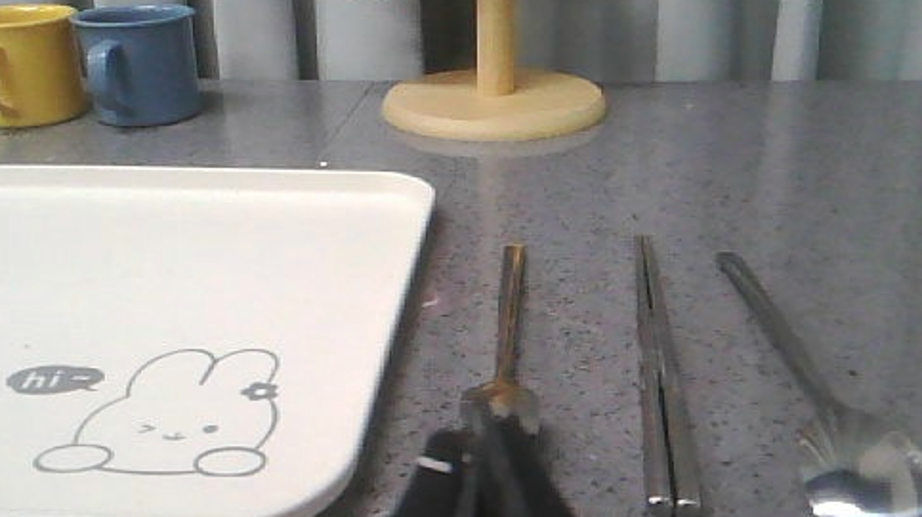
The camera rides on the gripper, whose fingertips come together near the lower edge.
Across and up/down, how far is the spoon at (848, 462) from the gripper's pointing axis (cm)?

right: 10.6, down: 8.3

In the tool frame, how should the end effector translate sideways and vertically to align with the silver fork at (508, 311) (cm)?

right: 1.3, down: 7.9

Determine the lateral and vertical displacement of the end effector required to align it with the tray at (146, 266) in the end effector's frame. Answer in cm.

left: 13.9, down: 7.9

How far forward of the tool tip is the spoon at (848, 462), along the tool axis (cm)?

13.4

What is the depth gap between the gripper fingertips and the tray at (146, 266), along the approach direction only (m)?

0.272

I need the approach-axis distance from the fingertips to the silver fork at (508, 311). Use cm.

22.6

